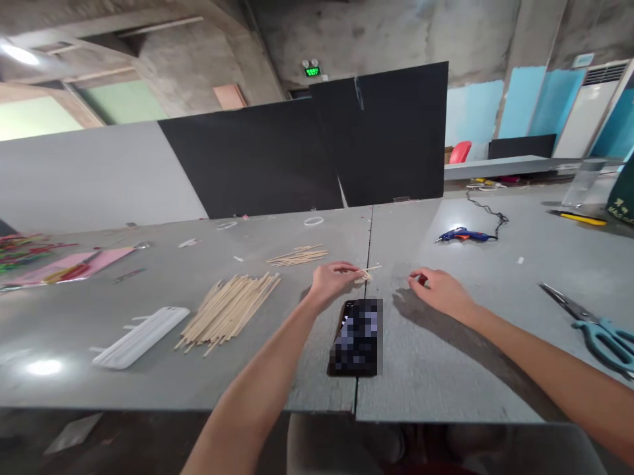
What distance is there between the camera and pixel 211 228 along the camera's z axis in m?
1.187

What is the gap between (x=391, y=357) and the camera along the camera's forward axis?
338 mm

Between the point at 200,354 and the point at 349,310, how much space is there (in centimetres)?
29.7

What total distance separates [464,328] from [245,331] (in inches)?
17.19

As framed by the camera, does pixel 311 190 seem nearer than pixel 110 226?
Yes

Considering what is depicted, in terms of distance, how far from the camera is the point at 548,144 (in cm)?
287.4

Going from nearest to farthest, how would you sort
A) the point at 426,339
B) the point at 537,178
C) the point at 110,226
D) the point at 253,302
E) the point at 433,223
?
the point at 426,339
the point at 253,302
the point at 433,223
the point at 537,178
the point at 110,226

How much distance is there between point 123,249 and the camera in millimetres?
1172

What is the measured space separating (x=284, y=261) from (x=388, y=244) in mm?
333

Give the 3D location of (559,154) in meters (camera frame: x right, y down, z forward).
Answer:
(4.062, -1.901, 2.757)

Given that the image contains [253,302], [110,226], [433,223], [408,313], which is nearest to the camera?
[408,313]

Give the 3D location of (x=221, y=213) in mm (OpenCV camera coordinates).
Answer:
(-480, -172, 1296)

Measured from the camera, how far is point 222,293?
24.64 inches

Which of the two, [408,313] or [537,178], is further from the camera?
[537,178]

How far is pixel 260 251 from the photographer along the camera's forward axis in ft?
2.735

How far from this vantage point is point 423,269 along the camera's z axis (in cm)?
40.2

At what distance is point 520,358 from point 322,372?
11.81 inches

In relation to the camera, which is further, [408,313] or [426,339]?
[408,313]

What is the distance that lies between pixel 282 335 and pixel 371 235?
485mm

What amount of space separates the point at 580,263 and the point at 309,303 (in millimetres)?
620

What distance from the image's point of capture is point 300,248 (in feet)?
2.559

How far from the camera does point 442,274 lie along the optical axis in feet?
1.169

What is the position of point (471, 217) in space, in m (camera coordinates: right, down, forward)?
(0.550, -0.095, 0.664)
